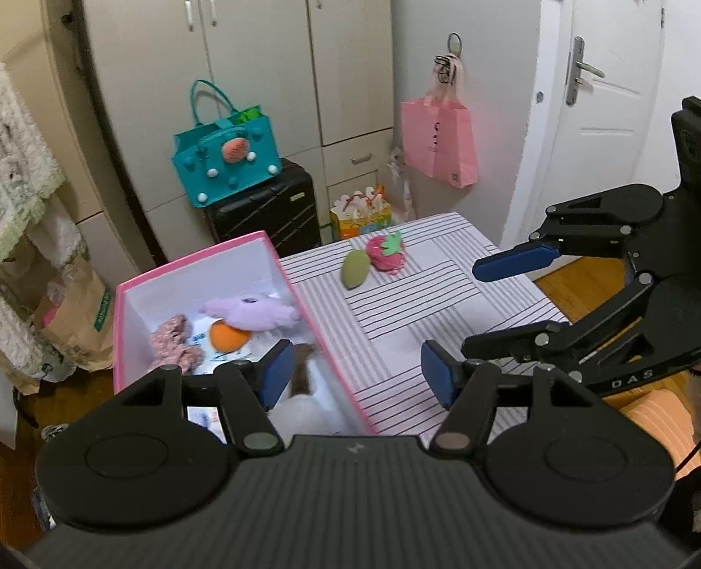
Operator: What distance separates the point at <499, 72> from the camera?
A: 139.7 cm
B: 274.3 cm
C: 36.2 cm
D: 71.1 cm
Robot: D
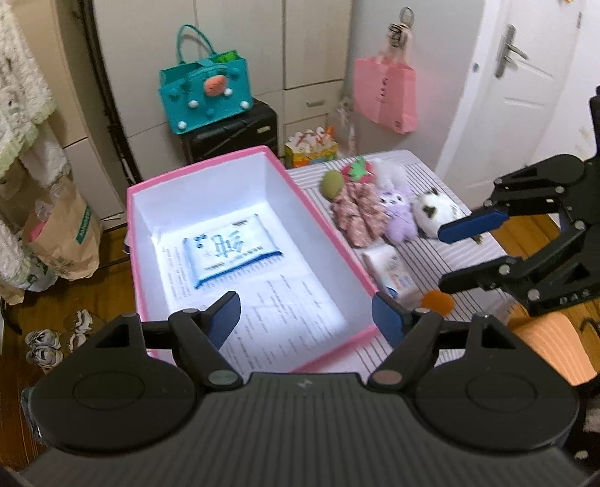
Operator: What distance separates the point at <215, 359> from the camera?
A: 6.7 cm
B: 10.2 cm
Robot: A
